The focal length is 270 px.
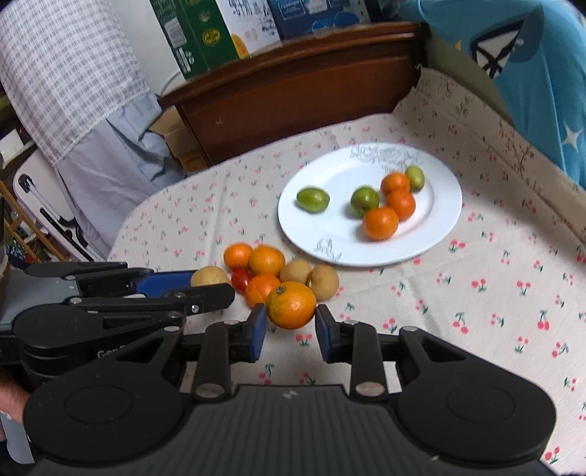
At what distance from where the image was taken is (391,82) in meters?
0.380

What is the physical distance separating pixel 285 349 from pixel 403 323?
0.309ft

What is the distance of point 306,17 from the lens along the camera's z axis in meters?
0.476

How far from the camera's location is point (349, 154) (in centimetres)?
34.7

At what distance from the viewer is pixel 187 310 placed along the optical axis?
14.3 cm

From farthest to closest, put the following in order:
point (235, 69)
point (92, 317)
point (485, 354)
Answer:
point (235, 69) > point (485, 354) > point (92, 317)

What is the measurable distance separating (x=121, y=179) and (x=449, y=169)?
71.5 cm

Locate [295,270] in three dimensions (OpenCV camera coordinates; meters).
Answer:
(0.005, 0.021, 0.233)

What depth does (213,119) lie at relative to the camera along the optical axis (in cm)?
46.0

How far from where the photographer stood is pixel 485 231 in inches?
8.26

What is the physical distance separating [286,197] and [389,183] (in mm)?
120

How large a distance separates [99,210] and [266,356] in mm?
687

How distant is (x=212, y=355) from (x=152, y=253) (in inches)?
13.33

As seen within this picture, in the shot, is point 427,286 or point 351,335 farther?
point 427,286

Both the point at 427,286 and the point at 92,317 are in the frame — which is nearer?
the point at 92,317

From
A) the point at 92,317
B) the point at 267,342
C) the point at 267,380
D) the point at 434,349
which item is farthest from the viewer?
the point at 267,342

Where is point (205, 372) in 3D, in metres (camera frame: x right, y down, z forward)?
(-0.022, 0.033, 0.064)

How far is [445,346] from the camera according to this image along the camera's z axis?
72 millimetres

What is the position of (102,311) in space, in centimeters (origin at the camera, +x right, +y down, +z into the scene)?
(-9.2, 3.2, 10.9)

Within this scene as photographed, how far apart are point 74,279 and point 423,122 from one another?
0.459 meters

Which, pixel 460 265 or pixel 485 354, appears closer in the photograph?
pixel 485 354

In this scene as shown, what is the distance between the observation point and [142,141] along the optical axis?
0.591 meters

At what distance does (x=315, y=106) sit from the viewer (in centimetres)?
43.3
